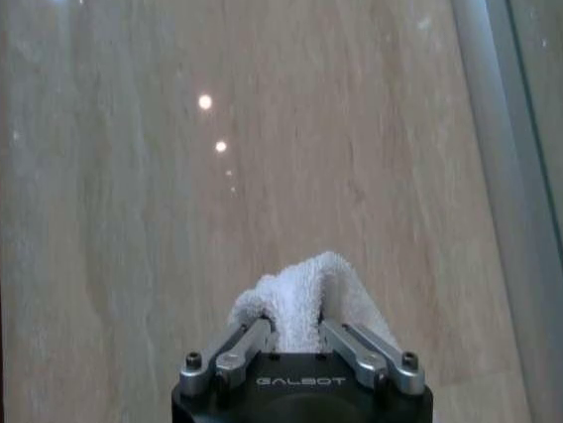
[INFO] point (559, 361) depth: 33.2cm
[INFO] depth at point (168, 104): 35.0cm
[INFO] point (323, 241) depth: 33.9cm
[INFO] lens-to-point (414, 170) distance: 36.3cm
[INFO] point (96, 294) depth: 32.9cm
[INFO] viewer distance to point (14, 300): 31.4cm
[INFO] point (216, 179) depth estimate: 34.7cm
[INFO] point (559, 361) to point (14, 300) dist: 55.2cm
